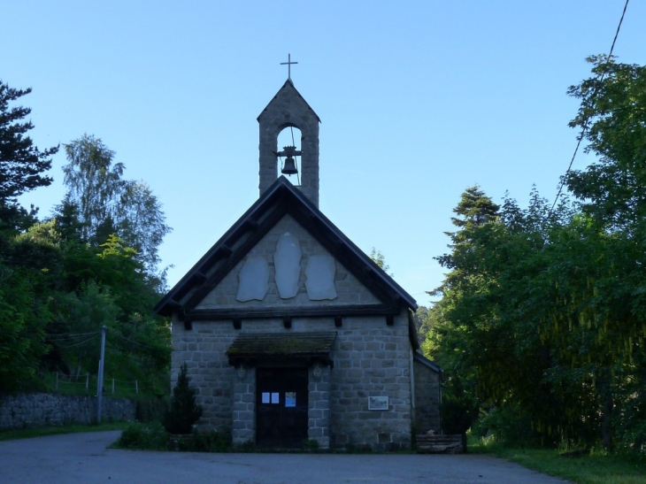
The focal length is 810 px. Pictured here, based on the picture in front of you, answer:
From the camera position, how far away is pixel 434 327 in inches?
2211

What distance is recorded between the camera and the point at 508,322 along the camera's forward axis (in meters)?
23.2

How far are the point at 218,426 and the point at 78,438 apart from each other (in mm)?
6427

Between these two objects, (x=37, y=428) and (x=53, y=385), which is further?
(x=53, y=385)

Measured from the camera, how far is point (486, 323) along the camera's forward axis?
2505cm

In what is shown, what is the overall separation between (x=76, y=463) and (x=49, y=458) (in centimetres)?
147

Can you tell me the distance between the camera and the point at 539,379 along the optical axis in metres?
24.3

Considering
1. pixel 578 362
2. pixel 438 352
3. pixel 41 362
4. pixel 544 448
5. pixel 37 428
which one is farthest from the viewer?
pixel 438 352

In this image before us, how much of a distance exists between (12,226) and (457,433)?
2394cm

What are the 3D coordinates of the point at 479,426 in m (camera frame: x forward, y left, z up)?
(29.19, -5.64, -6.68)

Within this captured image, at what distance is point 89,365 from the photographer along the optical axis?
4728cm

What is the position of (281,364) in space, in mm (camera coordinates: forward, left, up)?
(21531, 1097, -3278)

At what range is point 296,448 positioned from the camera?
70.4 feet

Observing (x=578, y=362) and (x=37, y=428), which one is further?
(x=37, y=428)

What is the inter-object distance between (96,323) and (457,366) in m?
24.9

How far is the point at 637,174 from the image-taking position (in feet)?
46.8

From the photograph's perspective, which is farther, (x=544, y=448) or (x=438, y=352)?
(x=438, y=352)

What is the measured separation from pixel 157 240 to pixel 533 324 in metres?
46.5

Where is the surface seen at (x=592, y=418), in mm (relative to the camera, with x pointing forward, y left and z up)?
(23469, -7827, -5141)

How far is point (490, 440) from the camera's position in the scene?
28.1 meters

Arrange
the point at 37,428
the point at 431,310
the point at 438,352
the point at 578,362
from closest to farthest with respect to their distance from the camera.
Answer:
the point at 578,362 < the point at 37,428 < the point at 438,352 < the point at 431,310

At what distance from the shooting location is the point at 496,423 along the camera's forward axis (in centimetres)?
2656

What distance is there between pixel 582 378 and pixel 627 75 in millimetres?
8404
